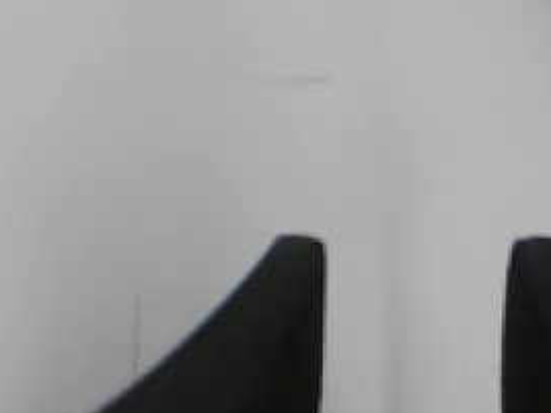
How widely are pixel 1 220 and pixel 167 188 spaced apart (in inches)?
2.41

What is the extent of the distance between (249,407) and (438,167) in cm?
32.1

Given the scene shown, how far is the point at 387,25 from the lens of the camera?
428mm

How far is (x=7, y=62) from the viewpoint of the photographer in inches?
17.01

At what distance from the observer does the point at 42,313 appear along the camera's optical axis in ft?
1.244

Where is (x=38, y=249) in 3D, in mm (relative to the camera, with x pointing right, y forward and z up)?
(-86, 391, -15)

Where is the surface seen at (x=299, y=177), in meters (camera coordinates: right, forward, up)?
(0.009, 0.397, 0.011)

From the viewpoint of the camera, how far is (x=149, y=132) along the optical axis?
1.350ft

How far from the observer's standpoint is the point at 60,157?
1.343 feet

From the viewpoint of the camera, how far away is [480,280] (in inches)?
14.64

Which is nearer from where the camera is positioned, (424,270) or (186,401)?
(186,401)

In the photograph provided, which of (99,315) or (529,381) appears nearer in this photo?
(529,381)

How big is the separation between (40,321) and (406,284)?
13.0cm

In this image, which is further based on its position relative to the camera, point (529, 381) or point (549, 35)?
point (549, 35)

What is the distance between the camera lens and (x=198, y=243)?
38.8cm

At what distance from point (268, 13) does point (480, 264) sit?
0.478 ft

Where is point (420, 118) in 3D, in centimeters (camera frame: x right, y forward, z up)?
(5.8, 40.6, 3.5)

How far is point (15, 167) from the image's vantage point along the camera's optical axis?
408 mm

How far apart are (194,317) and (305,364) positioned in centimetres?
27.1

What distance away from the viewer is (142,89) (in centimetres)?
42.2

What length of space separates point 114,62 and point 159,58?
0.018m
